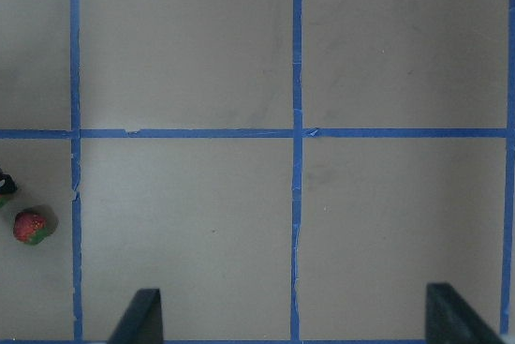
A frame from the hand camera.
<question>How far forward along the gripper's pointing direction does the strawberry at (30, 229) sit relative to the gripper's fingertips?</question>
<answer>11.2 inches</answer>
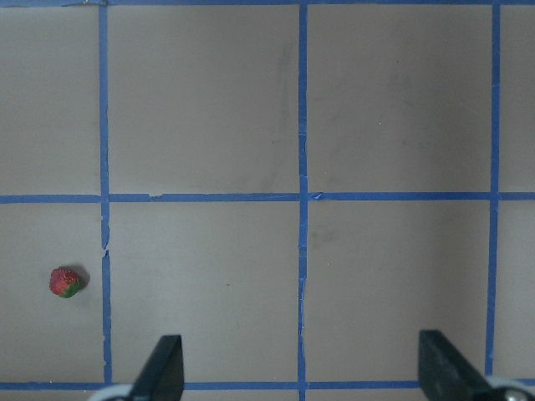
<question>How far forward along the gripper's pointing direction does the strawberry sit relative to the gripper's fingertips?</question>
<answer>11.2 inches</answer>
